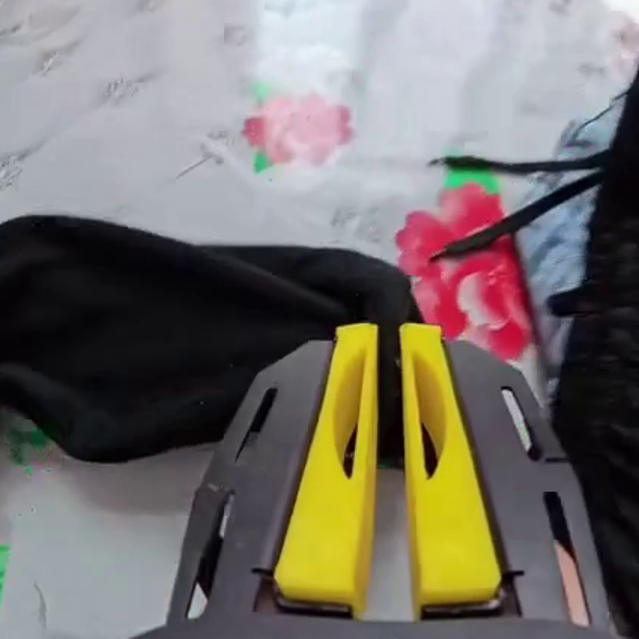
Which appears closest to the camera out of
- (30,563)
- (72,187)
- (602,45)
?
(30,563)

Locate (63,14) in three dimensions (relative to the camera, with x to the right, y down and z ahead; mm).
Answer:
(-358, -411, 437)

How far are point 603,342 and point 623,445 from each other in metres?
0.068

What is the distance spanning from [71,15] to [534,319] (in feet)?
2.199

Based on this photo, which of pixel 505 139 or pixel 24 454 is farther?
pixel 505 139

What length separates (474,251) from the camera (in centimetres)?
35.0

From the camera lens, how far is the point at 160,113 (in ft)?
1.239

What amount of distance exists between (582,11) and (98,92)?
2.351 ft

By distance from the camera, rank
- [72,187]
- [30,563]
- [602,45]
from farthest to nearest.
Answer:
[602,45] → [72,187] → [30,563]

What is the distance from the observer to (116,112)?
37.8 centimetres

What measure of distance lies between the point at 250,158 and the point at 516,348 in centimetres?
28.3

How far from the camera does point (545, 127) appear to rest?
16.00 inches

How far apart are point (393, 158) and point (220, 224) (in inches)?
6.59

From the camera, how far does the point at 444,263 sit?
344 millimetres

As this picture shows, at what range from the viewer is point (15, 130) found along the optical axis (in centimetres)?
37.5

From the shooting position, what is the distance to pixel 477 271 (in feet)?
1.129

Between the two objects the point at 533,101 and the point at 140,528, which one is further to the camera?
the point at 533,101

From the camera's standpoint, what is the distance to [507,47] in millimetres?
445

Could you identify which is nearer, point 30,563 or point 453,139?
point 30,563

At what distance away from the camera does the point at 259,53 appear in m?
0.407

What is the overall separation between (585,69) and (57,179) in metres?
0.651

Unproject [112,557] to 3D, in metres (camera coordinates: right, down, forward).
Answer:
(-0.155, 0.168, 0.260)

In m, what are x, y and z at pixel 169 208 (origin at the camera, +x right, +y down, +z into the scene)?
(-0.129, -0.094, 0.346)
